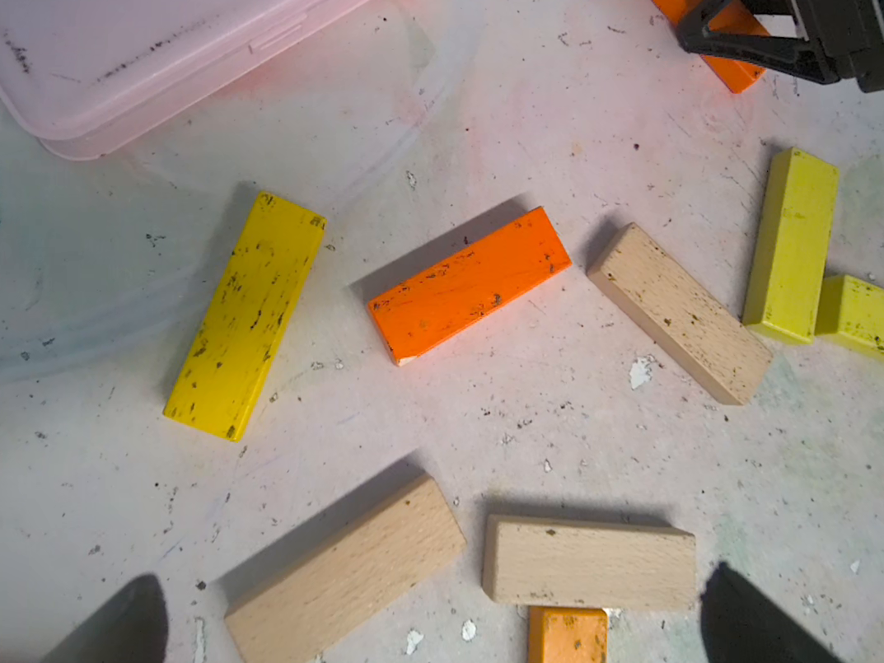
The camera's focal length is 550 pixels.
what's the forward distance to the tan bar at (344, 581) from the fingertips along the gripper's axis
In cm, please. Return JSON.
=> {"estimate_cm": 7.4}
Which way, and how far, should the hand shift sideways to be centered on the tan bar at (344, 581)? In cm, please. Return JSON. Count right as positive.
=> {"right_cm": -3.3}
